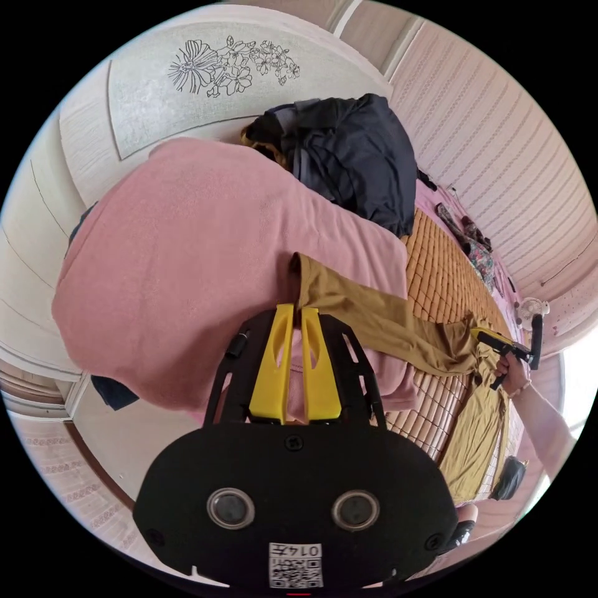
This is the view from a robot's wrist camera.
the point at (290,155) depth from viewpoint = 28.4 centimetres
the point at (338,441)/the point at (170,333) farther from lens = The point at (170,333)
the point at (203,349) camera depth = 12.1 centimetres
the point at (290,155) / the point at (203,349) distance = 38.5 centimetres
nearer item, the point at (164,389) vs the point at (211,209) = The point at (164,389)
